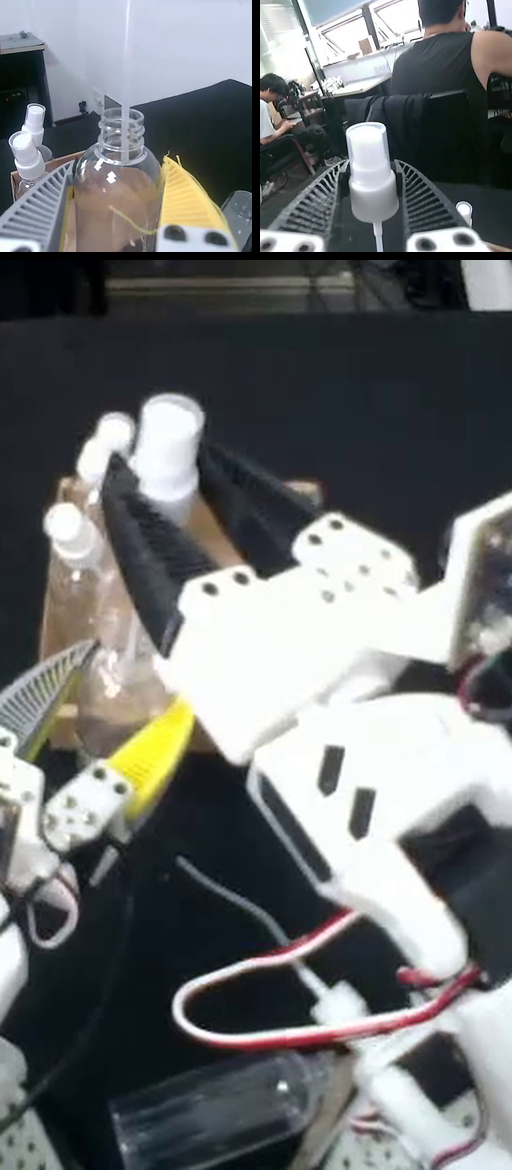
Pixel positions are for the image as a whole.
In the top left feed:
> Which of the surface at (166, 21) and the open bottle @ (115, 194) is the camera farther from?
It would be the surface at (166, 21).
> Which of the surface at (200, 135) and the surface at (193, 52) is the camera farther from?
It would be the surface at (193, 52).
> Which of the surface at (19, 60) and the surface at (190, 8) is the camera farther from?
It would be the surface at (19, 60).
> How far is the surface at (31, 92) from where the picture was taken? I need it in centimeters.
167.9 centimeters from the camera.
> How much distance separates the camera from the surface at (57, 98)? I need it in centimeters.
Depth: 183.7 centimeters.
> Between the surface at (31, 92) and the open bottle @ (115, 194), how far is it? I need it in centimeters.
roughly 173.4 centimeters
